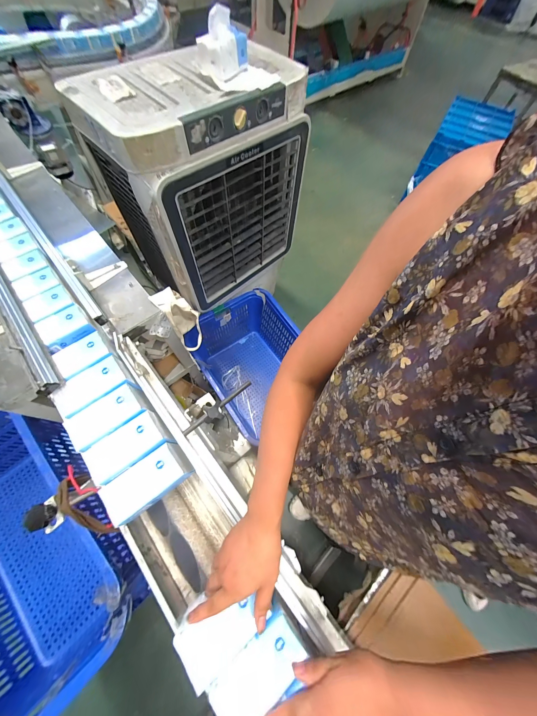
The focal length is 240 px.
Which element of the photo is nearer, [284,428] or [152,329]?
[284,428]

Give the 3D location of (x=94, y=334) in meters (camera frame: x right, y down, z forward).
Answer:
(-0.349, -0.048, 0.472)

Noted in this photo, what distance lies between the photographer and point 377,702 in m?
0.271

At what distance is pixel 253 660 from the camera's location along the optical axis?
31.1 cm

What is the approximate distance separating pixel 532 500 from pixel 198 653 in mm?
438

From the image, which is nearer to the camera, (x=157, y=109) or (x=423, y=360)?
(x=423, y=360)

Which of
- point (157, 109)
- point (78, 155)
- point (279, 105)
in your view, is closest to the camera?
point (157, 109)

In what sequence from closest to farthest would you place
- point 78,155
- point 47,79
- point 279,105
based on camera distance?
point 279,105
point 47,79
point 78,155

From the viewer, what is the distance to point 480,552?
0.550 ft

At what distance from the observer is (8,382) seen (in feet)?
1.685

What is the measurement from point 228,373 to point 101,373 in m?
1.032

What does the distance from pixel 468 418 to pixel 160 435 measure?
0.430m

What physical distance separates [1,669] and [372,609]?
1.052m

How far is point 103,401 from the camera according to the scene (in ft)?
1.415

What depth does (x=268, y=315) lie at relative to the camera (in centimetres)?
137.7

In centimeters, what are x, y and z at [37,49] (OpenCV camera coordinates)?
(-92.7, -124.0, 94.6)

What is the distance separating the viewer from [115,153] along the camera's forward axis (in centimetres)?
58.5

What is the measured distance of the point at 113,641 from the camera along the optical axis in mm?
476

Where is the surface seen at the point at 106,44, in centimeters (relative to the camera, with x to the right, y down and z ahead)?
(-73.6, -142.4, 106.8)

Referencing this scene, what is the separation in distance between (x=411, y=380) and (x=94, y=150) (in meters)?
1.016

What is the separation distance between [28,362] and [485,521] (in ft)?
2.051

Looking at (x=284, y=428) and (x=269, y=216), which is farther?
(x=269, y=216)

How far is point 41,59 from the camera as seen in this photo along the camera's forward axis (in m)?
0.970
